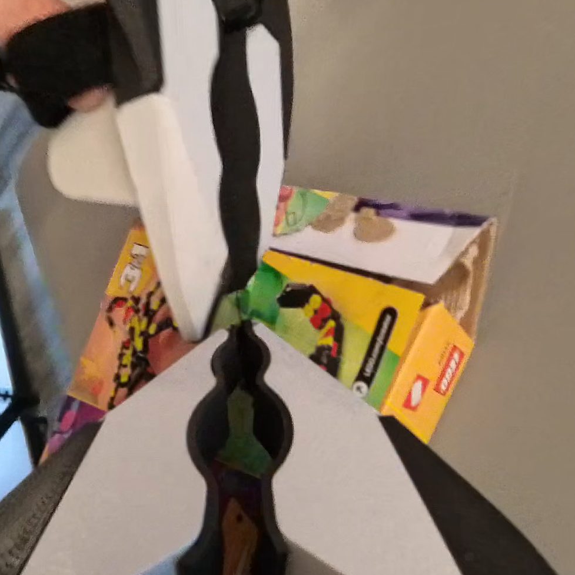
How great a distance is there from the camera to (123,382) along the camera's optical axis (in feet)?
0.601

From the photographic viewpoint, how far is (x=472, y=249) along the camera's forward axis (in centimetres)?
14.1

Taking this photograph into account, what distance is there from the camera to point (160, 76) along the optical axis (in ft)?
0.391

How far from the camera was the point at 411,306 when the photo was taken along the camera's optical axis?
13.0 centimetres

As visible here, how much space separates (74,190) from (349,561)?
0.131 metres

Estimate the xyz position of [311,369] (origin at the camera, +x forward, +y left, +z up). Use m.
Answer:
(0.111, -0.005, -0.020)

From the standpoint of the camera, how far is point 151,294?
0.190 metres

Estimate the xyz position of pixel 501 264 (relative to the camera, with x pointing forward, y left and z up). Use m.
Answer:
(0.167, -0.069, 0.005)

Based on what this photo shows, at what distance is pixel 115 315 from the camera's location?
0.658ft

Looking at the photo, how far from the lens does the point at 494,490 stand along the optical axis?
14.3 centimetres

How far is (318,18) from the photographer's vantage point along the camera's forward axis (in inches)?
10.02

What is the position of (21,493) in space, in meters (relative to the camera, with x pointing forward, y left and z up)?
(0.071, 0.045, -0.035)

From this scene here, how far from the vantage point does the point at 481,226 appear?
140 millimetres
